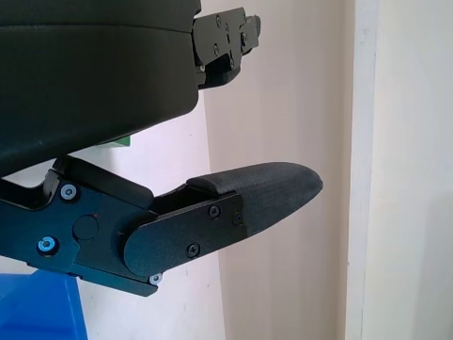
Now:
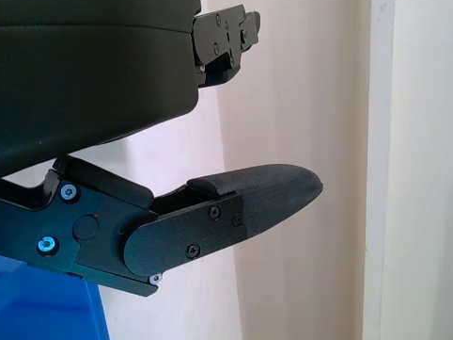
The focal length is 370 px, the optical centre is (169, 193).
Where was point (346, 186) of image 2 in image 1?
[328, 199]
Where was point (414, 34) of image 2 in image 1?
[395, 57]
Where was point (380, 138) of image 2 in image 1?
[360, 155]
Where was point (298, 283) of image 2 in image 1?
[280, 291]
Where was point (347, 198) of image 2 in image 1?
[329, 210]
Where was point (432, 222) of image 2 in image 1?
[409, 236]
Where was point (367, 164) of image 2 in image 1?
[348, 179]
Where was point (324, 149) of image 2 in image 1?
[308, 163]
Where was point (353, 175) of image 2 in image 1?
[336, 189]
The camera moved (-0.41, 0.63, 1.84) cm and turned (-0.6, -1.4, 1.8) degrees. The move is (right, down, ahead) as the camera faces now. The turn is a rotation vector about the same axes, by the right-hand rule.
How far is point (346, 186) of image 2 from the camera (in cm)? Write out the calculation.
Match in image 1: (328, 199)
Lens distortion: small
With the camera's turn undone = (328, 199) rotated by (0.6, 1.4, -1.8) degrees = (339, 190)
Shift in x = 339 - 346 = -7 px, too small to triangulate
Estimated depth ~ 65.1 cm
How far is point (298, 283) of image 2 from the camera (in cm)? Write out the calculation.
Match in image 1: (280, 291)
Lens distortion: small
With the camera's turn undone = (280, 291) rotated by (0.6, 1.4, -1.8) degrees = (293, 284)
Shift in x = 293 - 298 = -5 px, too small to triangulate
Estimated depth ~ 74.0 cm
